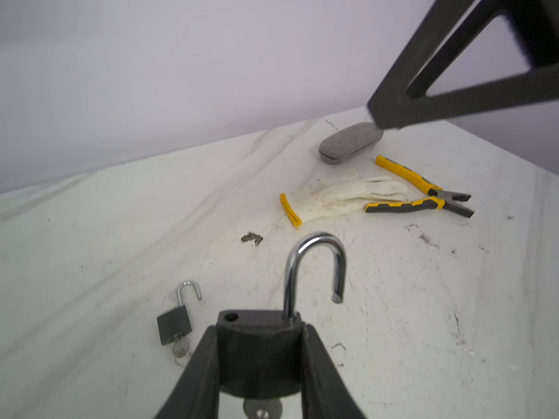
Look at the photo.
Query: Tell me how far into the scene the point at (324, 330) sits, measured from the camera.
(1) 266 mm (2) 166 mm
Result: (1) 266 mm
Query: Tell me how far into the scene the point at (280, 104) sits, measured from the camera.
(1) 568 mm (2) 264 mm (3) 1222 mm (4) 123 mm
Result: (1) 568 mm
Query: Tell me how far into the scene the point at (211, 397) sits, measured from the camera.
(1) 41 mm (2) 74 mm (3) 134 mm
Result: (2) 74 mm
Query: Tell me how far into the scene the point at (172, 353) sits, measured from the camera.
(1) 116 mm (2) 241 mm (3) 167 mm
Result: (2) 241 mm
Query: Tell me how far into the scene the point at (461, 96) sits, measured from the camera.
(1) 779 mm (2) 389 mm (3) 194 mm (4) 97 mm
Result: (4) 97 mm
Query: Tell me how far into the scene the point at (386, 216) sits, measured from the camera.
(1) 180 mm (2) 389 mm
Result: (2) 389 mm
